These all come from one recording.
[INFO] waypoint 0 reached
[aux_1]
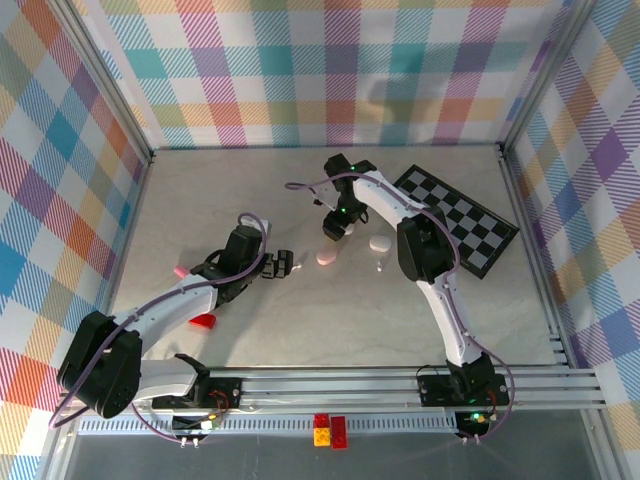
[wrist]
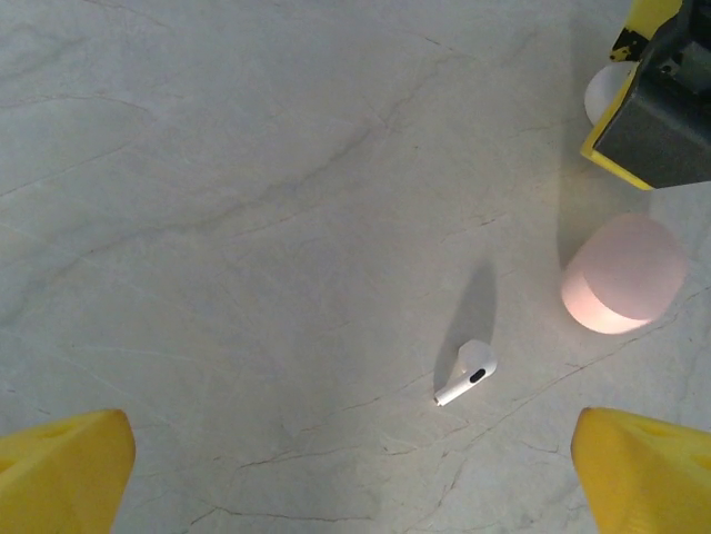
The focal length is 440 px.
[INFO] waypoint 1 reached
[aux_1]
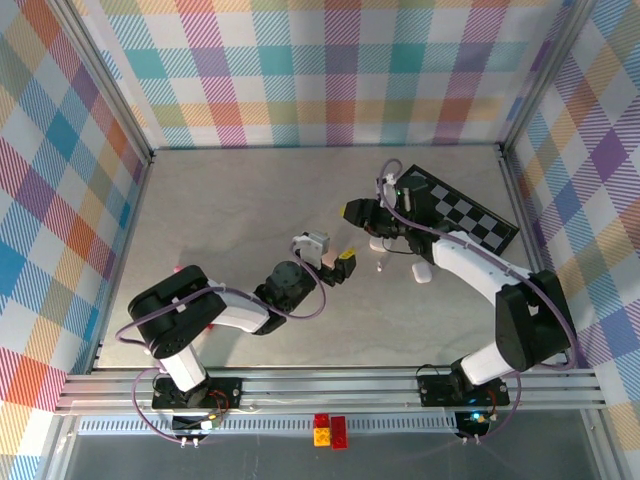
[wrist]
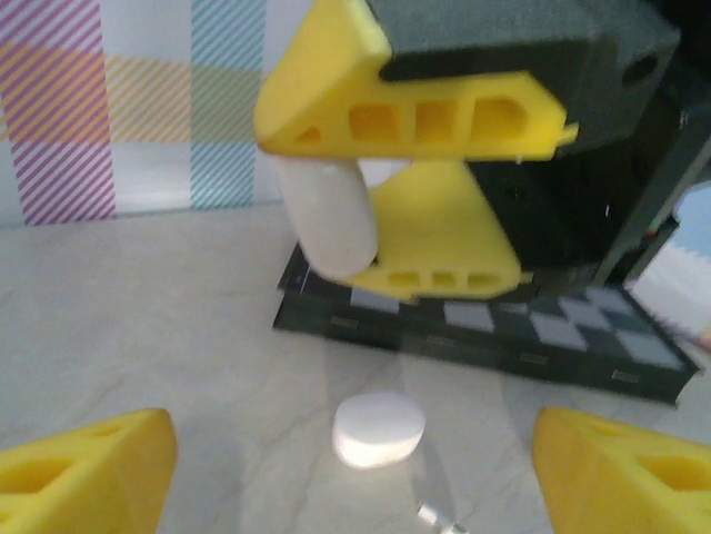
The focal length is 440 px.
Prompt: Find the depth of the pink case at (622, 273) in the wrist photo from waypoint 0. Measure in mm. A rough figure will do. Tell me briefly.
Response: That's 189 millimeters.

